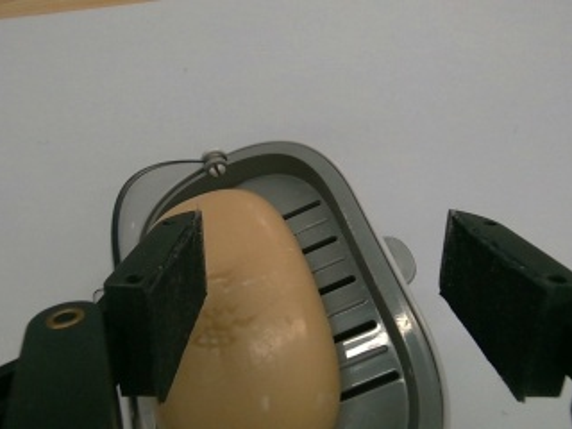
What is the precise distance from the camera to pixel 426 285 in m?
0.18

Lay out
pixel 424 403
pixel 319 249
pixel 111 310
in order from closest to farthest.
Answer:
pixel 111 310, pixel 424 403, pixel 319 249

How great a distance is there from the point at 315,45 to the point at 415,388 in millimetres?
237

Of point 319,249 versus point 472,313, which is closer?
point 472,313

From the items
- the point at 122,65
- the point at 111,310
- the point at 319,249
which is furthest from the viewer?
the point at 122,65

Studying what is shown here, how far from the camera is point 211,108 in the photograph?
0.776ft

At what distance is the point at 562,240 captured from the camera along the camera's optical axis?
19.4 cm

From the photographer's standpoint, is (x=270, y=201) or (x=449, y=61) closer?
(x=270, y=201)

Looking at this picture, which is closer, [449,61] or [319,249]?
[319,249]

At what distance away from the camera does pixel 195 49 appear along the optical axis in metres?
0.27

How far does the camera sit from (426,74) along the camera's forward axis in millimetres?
261

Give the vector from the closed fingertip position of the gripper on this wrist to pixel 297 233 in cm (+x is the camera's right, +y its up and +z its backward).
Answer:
(-0.4, 0.1, -2.9)

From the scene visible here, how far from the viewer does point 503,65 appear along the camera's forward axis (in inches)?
10.60

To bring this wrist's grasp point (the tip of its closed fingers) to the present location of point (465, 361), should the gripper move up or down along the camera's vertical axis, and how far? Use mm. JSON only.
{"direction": "down", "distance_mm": 53}

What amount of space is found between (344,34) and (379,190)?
0.462ft

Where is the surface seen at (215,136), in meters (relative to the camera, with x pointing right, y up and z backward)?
(-0.041, 0.045, -0.224)

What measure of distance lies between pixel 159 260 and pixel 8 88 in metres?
0.24

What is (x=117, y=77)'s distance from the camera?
0.817ft

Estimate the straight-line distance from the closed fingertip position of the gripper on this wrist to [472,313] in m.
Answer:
0.05

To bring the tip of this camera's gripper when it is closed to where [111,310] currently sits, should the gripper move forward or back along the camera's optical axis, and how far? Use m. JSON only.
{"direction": "back", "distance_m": 0.047}

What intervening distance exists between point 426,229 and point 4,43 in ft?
0.99

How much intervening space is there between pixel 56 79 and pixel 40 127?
44mm

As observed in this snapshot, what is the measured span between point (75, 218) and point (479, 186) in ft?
0.69

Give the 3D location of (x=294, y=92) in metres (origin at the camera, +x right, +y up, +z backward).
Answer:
(0.005, 0.078, -0.247)

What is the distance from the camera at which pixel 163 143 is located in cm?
21.9

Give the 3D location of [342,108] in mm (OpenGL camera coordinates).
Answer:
(35, 66, -240)

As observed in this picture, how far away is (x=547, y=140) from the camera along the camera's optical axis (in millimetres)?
232
